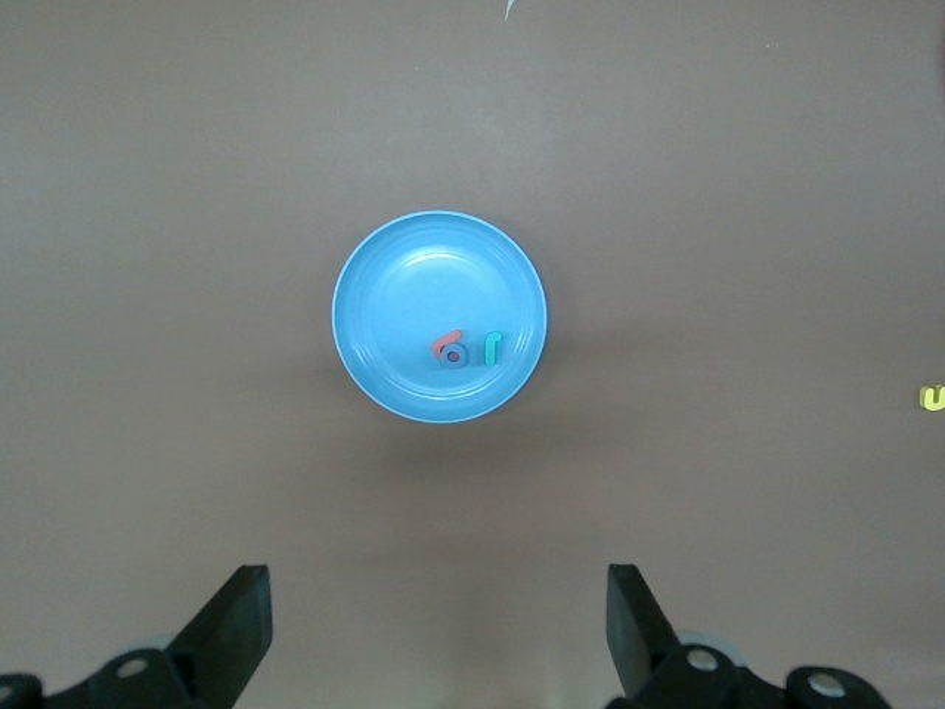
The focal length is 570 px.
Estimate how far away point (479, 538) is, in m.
0.597
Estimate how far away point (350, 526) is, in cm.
59.2
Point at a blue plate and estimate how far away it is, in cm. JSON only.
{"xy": [437, 309], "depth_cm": 54.0}
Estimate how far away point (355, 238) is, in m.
0.531
